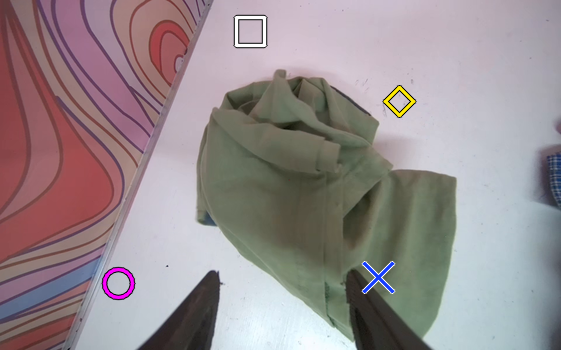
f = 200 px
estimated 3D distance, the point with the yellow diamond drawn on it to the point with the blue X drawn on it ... 208 mm.
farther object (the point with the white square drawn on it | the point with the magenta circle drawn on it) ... The point with the white square drawn on it.
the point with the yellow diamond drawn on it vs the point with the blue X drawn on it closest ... The point with the blue X drawn on it.
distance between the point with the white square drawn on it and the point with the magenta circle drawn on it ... 391 mm.
